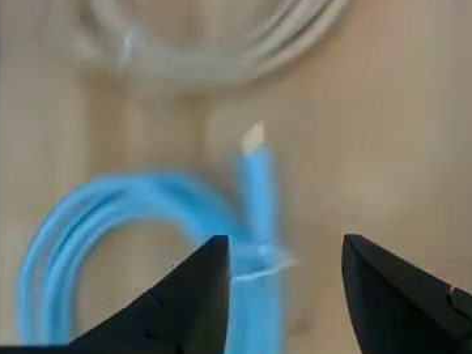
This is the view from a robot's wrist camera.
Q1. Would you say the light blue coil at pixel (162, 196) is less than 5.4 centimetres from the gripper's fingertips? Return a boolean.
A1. False

